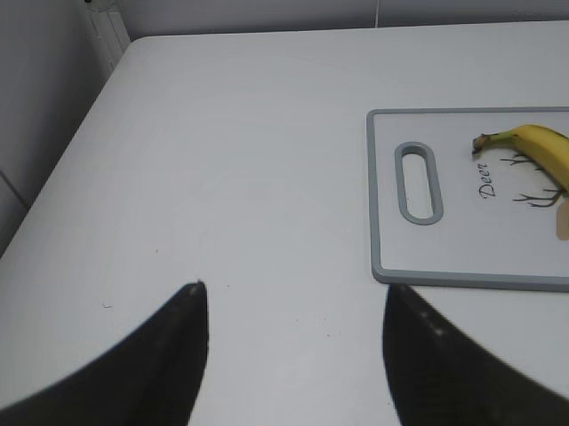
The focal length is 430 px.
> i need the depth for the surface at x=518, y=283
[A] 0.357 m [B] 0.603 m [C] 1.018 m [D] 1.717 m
[A]
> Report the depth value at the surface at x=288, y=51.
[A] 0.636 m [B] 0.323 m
[A]
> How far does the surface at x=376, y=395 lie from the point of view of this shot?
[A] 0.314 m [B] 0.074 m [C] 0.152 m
[A]
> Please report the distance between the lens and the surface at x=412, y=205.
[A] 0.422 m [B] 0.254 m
[A]
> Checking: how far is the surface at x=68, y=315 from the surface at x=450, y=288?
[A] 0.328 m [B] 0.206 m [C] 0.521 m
[A]
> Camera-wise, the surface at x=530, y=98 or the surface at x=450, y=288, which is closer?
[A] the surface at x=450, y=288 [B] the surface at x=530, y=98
[A]
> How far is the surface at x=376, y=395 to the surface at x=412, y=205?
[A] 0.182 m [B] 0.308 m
[A]
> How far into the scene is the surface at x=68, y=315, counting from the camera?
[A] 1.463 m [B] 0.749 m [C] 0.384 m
[C]
